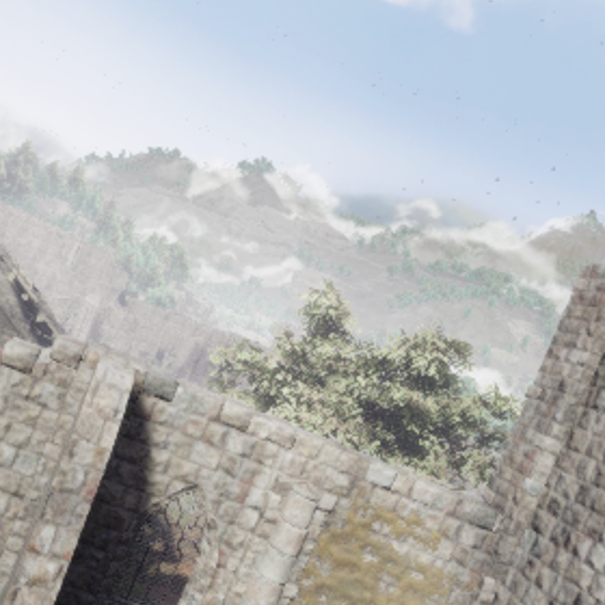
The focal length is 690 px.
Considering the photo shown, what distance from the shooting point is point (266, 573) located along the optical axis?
14.0 m

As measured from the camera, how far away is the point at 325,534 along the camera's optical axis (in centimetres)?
1481

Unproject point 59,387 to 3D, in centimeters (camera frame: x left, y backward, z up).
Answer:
(483, -1300, -171)

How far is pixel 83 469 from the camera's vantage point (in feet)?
35.2

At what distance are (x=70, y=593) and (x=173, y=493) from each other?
295cm

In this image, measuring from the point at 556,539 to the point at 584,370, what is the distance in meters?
3.61

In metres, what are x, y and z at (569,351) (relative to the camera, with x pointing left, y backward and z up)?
(-5.75, -16.48, -1.14)

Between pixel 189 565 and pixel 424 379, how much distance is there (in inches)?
449

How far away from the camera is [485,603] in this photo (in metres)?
15.8

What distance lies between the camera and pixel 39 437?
13.0m

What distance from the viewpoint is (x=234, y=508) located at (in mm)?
14218

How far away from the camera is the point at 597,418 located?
15.4 metres

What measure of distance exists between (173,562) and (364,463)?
13.7m

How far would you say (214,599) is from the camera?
14.2m

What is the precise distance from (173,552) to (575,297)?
1775 cm

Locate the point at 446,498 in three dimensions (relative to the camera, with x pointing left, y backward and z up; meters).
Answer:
(-3.00, -15.57, -4.31)

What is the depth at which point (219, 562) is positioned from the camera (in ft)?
46.6

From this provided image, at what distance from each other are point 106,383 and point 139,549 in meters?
15.8
